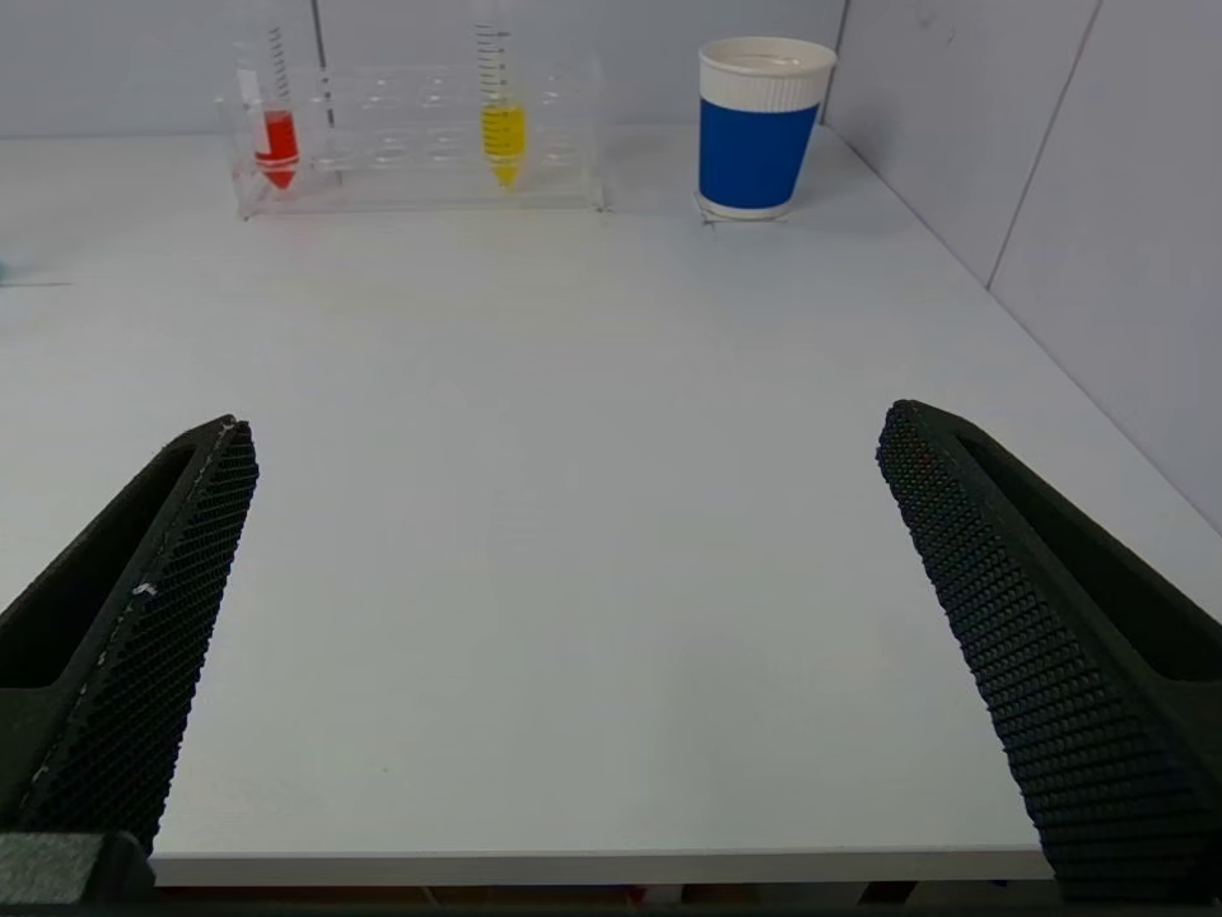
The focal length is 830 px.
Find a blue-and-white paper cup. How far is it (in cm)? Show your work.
Pixel: (766, 74)
Opposite edges: (700, 127), (812, 128)
Apparent size = √((812 − 700)² + (128 − 127)²) = 112 px
True size ≈ 6.4 cm
Depth = focal length × true size / apparent size = 830 × 6.4 / 112 = 47.4 cm
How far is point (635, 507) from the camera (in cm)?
31.6
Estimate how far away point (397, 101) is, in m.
0.660
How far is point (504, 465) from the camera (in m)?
0.336
